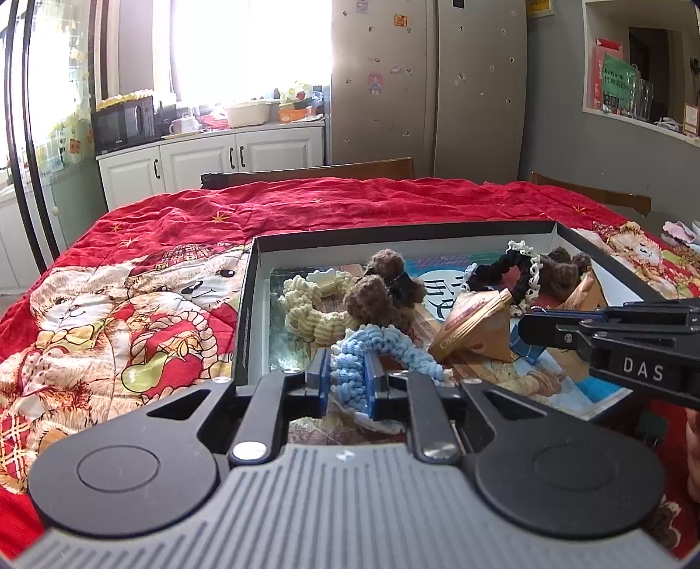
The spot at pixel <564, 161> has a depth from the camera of 111.6 centimetres.
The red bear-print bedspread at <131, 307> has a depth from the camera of 23.8 centimetres.
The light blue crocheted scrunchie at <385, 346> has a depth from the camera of 16.3 centimetres.
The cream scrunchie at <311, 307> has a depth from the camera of 20.0 centimetres.
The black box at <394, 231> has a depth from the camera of 27.8 centimetres.
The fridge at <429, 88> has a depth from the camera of 115.8 centimetres.
